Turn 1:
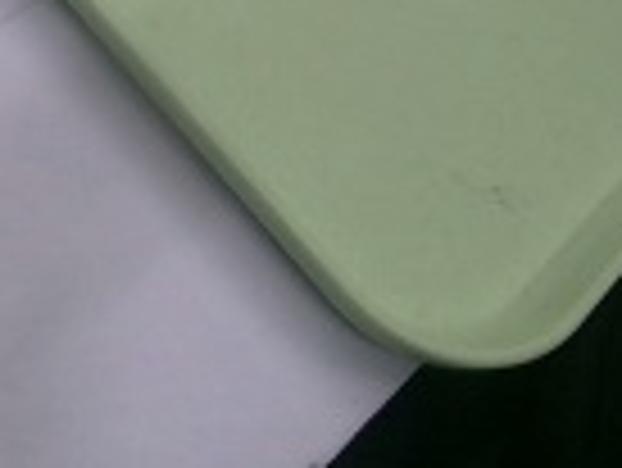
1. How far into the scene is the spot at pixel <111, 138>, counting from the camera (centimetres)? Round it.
around 20 centimetres
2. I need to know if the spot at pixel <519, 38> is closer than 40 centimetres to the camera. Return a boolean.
true
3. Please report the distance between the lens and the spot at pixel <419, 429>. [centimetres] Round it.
around 21 centimetres
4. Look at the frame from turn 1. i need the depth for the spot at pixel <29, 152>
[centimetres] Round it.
around 19 centimetres
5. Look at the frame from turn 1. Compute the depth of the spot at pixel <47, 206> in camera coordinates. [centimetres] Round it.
around 18 centimetres
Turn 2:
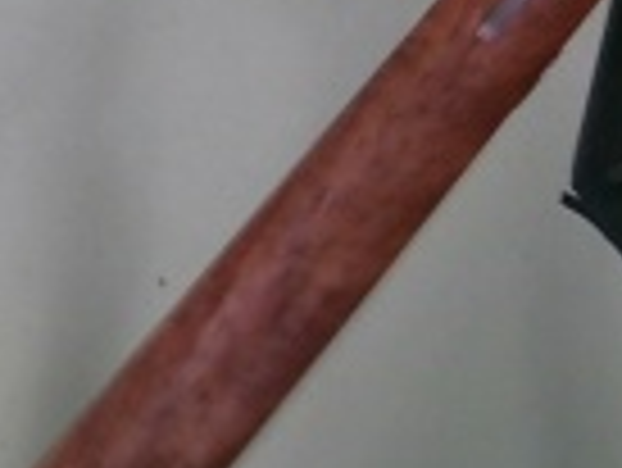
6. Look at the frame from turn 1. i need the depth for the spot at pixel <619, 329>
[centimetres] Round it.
around 25 centimetres
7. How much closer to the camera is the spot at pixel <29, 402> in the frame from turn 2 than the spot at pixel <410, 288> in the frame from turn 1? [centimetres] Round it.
4 centimetres
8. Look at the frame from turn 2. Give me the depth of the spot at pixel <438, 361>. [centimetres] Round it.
around 18 centimetres
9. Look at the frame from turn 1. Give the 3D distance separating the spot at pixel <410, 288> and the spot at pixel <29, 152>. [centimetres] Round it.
around 8 centimetres
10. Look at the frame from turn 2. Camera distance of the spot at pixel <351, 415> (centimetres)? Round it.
around 18 centimetres
